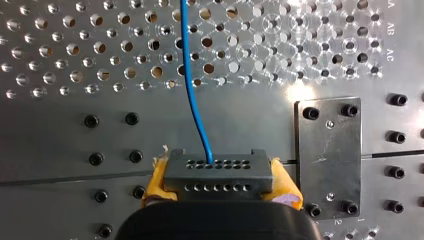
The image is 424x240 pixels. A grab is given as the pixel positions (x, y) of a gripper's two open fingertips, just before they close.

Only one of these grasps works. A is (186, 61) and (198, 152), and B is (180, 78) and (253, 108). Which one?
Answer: A

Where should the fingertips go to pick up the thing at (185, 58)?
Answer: [[160, 111], [229, 97]]

